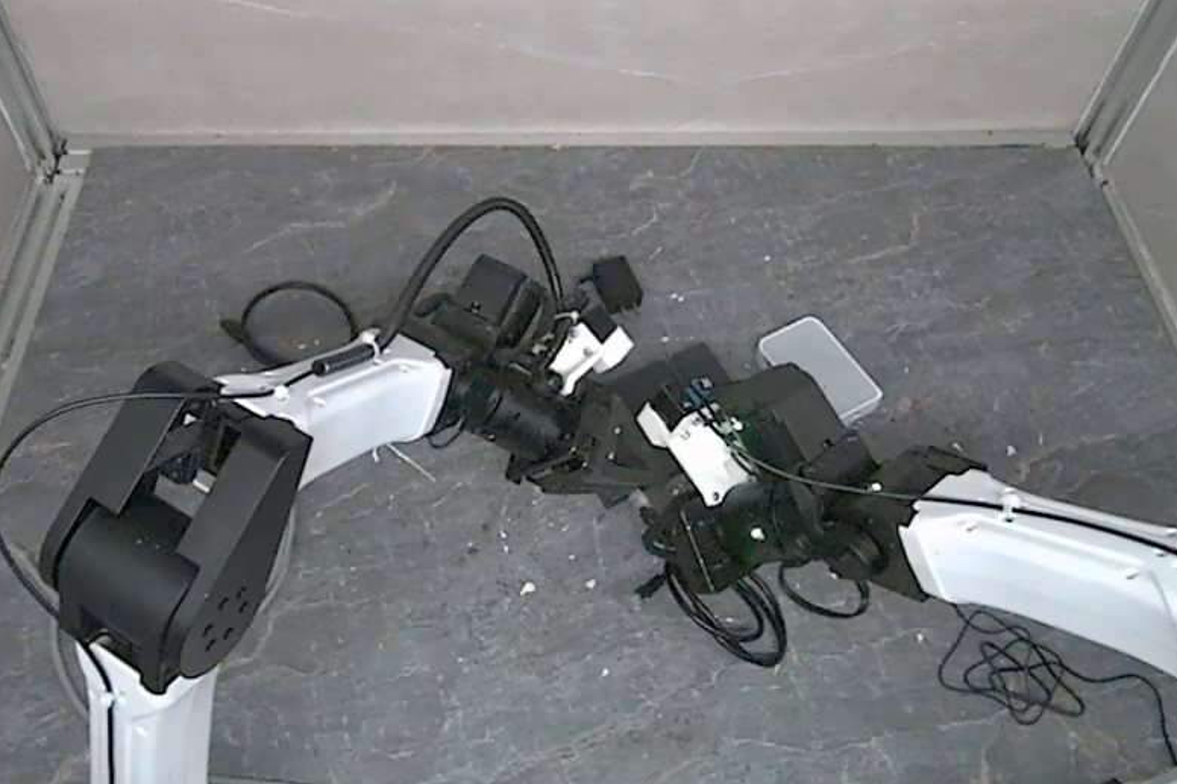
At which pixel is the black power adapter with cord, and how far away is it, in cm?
(618, 284), 109.8 cm
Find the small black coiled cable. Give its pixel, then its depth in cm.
(238, 328), 106.2 cm
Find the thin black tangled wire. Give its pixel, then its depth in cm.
(994, 654), 86.9 cm
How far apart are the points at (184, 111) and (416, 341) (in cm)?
64.7
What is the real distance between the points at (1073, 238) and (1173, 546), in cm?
70.9
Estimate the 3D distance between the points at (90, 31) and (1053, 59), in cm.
103.1
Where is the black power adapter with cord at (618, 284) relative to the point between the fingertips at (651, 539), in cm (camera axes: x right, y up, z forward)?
-0.8, 19.4, 21.5
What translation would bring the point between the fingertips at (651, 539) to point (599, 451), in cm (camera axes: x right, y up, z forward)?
-4.6, 8.3, -6.4
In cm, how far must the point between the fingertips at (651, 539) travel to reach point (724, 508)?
11.4
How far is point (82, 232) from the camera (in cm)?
116.1
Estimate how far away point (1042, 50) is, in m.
1.184
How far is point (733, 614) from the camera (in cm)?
89.2
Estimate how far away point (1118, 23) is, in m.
1.151
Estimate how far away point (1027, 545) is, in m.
0.567
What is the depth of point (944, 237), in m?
1.152
